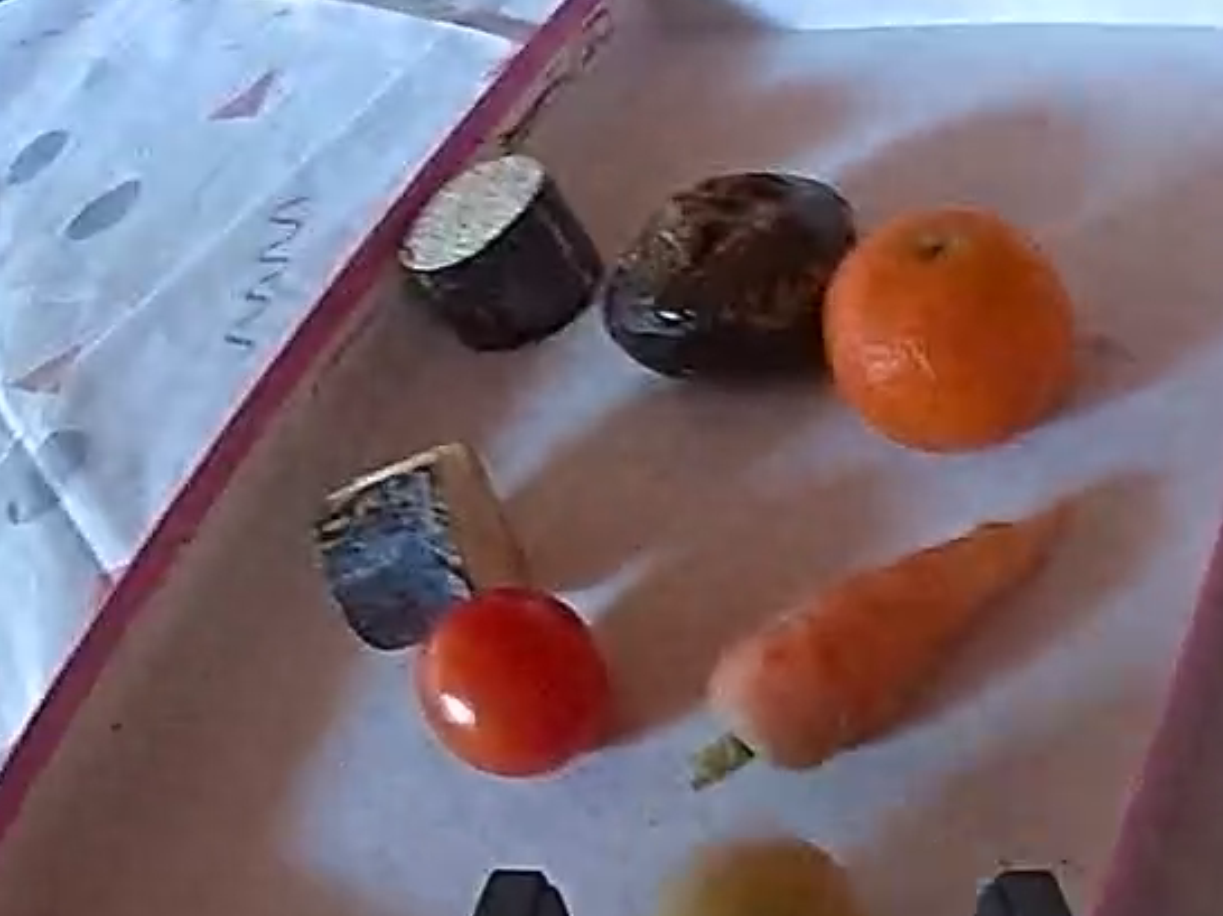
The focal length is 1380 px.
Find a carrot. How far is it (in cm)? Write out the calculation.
Position in the image: (881, 650)
Endpoints: (872, 567), (942, 685)
Span in pixels = √((942 − 872)² + (685 − 567)²) = 137 px
Physical span ≈ 2.0 cm
Depth = focal length × physical span / span in pixels = 1380 × 2.0 / 137 = 20.1 cm
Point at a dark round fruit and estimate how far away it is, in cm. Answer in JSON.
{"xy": [724, 274], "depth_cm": 23.6}
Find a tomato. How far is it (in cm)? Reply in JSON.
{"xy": [511, 679], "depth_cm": 20.2}
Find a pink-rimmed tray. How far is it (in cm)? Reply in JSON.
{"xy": [1134, 473], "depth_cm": 21.0}
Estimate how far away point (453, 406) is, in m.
0.280
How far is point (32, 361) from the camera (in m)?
0.380
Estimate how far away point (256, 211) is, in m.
0.382
